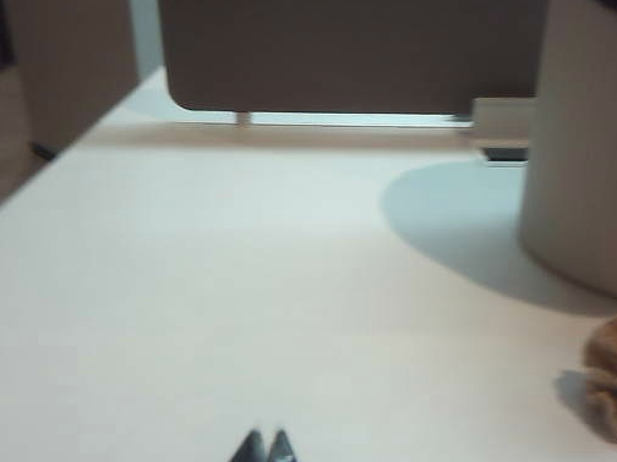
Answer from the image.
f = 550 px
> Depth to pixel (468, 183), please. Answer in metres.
It's about 0.609 m away.
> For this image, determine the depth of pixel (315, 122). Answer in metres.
I'd estimate 0.801 m.
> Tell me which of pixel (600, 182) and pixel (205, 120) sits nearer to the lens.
Pixel (600, 182) is nearer.
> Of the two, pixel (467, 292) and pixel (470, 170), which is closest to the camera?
Pixel (467, 292), by the look of it.
